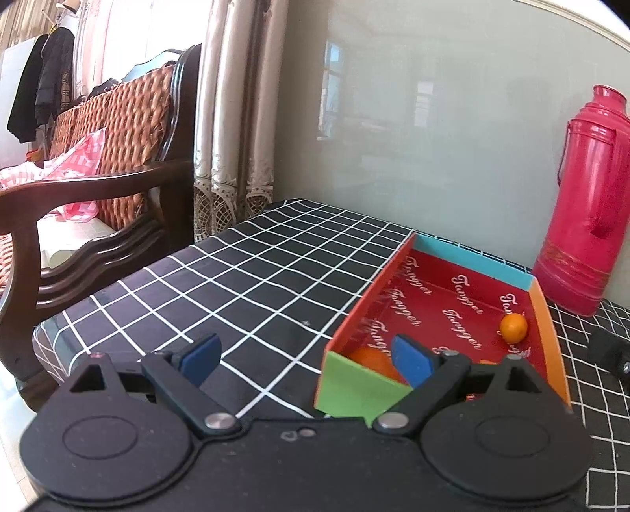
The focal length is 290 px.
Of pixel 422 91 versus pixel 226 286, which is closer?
pixel 226 286

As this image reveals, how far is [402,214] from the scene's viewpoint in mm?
558

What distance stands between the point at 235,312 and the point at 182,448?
0.22 metres

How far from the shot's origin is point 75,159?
748mm

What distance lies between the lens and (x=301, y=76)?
55.4 cm

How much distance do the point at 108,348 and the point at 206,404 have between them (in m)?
0.20

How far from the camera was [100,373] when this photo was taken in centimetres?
7.2

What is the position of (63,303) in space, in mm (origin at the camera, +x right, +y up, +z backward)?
(-495, -73, -432)

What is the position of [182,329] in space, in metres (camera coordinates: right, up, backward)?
(-0.111, -0.054, -0.235)

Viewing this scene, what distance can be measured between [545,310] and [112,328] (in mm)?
404

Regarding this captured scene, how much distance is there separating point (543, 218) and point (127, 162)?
98.9cm

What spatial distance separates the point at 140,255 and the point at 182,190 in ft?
0.60

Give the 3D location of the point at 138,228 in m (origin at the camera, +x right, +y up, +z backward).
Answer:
(-0.417, 0.095, -0.624)

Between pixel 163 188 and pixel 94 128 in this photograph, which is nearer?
pixel 163 188

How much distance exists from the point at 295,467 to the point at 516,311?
353mm

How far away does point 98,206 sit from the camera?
76.6 centimetres

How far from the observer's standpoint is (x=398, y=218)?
566 millimetres

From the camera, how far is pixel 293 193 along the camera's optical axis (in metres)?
0.67

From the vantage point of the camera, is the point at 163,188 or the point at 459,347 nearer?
the point at 459,347

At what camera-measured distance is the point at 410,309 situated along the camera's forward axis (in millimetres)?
291

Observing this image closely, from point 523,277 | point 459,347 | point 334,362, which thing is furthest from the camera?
point 523,277

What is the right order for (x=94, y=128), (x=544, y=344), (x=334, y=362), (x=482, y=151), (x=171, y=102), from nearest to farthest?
(x=334, y=362), (x=544, y=344), (x=482, y=151), (x=171, y=102), (x=94, y=128)

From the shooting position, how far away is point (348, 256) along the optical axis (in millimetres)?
391
